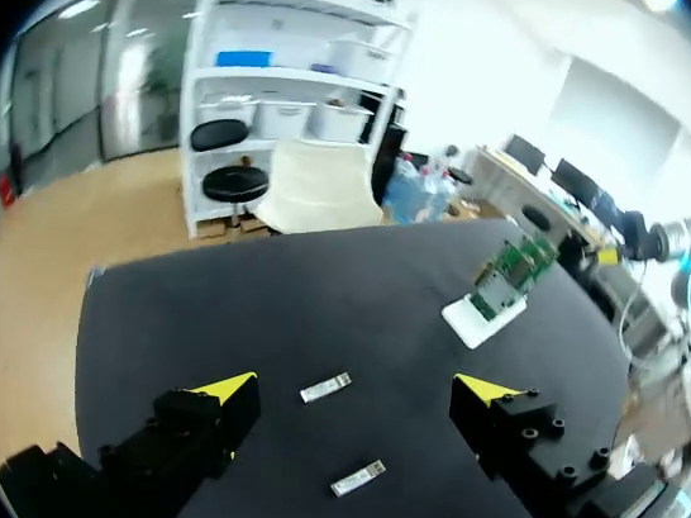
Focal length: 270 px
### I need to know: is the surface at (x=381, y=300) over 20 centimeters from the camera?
Yes.

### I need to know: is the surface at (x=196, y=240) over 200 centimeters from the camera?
No.

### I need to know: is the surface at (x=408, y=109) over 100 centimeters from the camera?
Yes.

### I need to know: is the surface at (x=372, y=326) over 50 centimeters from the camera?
No.

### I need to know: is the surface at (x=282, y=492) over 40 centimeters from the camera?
No.

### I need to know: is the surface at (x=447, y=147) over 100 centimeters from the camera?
Yes.

